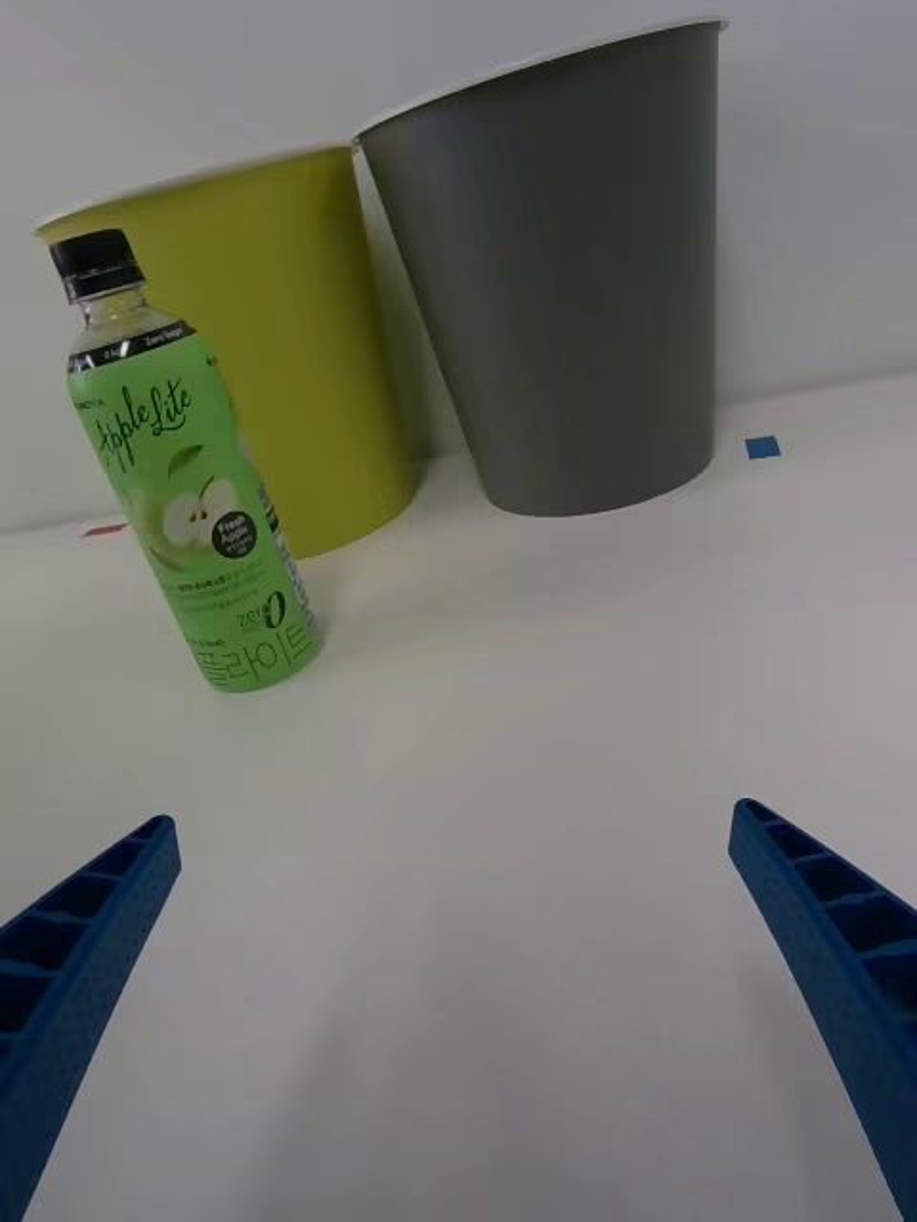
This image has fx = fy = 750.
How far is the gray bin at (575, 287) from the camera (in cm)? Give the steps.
Actual size ≈ 23.7 cm
Edges: (529, 62), (676, 488)
Size in pixels = √((676 - 529)² + (488 - 62)²) = 451 px
Distance from the camera = focal length · actual size / size in pixels = 750 · 23.7 / 451 = 39.4 cm
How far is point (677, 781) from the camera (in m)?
0.251
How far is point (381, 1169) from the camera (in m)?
0.169
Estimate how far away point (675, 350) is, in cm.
42.0
